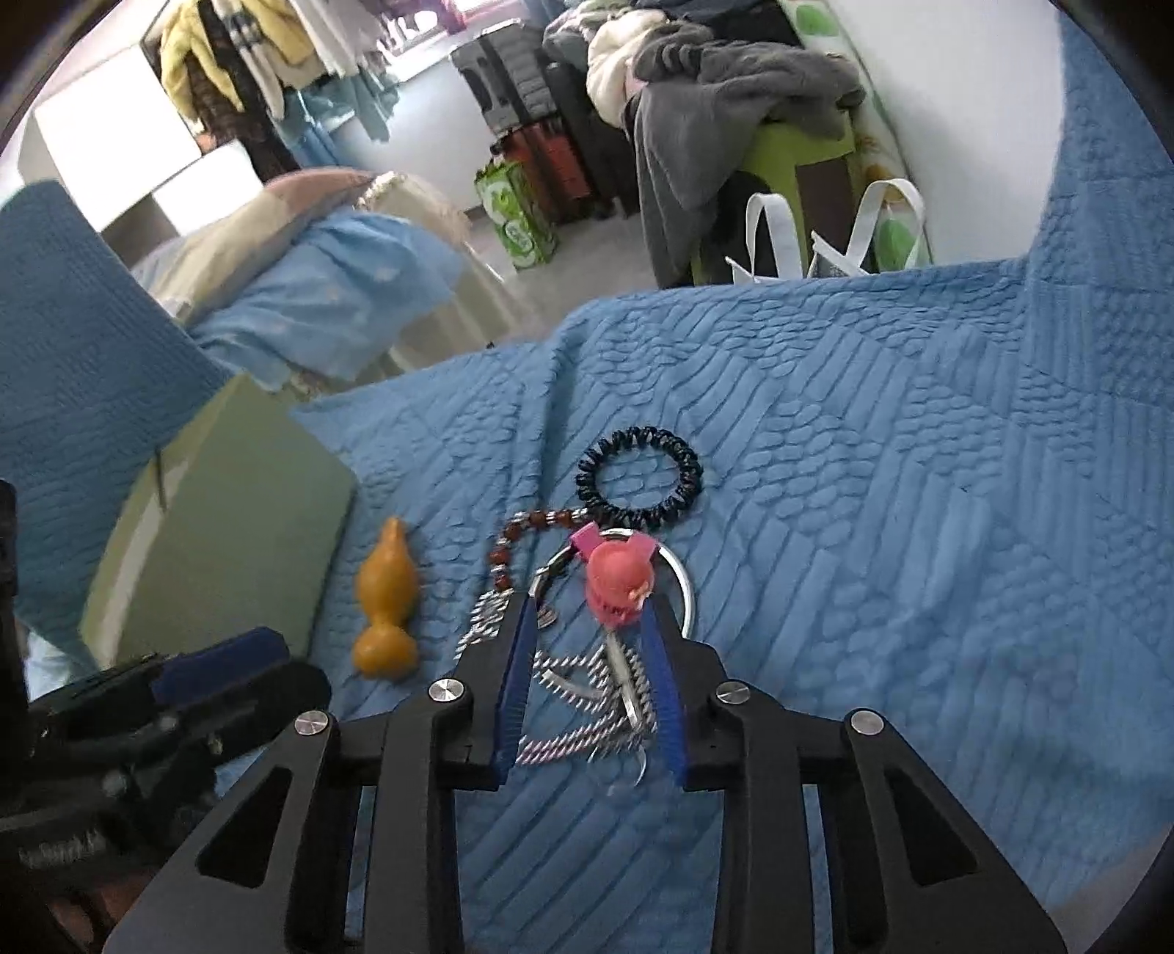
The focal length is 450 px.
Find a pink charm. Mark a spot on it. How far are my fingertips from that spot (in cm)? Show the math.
Where the fingertips would meet: pixel (586, 613), depth ≈ 12.9 cm
Pink charm: pixel (621, 577), depth ≈ 14.8 cm
Ahead = object depth - fingertip depth = 14.8 - 12.9 = 1.9 cm
Right of the fingertips ≈ 1.2 cm
Down from the fingertips ≈ -0.7 cm
Distance = √(ahead² + right² + down²) = √(1.9² + 1.2² + (-0.7)²) = 2.4 cm
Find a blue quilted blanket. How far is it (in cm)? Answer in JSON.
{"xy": [931, 528], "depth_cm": 13.7}
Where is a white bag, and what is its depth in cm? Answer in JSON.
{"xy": [829, 263], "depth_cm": 44.8}
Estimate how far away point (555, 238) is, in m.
1.392
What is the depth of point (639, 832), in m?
0.116
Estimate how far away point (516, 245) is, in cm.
127.7
